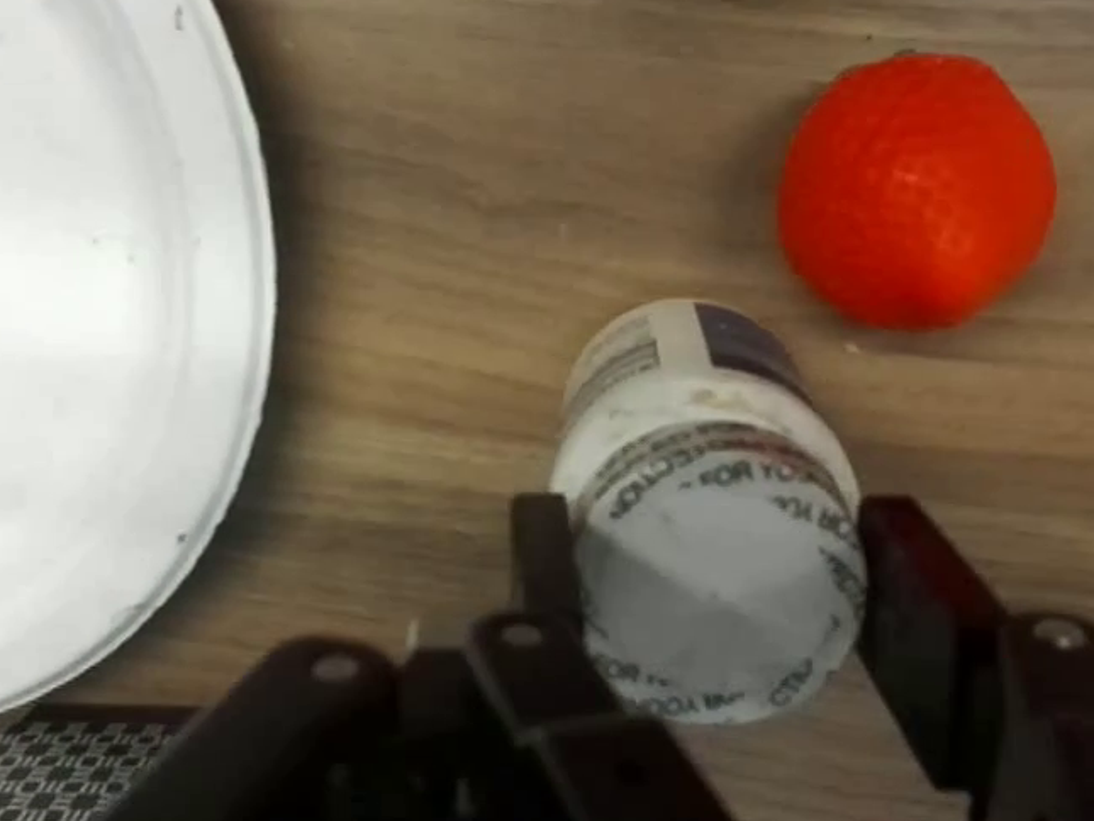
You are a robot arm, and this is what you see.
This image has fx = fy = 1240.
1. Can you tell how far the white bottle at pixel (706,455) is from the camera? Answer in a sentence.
The white bottle at pixel (706,455) is at a depth of 16.0 cm.
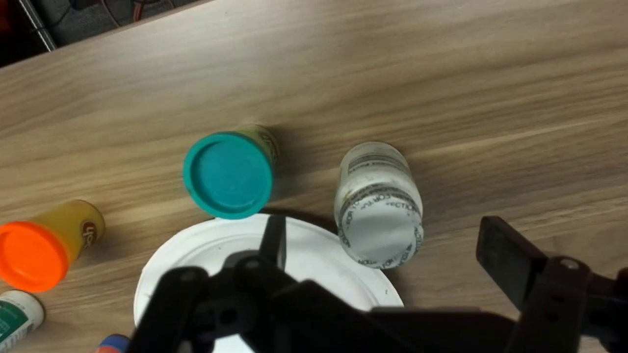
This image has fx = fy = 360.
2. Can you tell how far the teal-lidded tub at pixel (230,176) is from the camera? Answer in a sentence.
The teal-lidded tub at pixel (230,176) is at a depth of 20.1 cm.
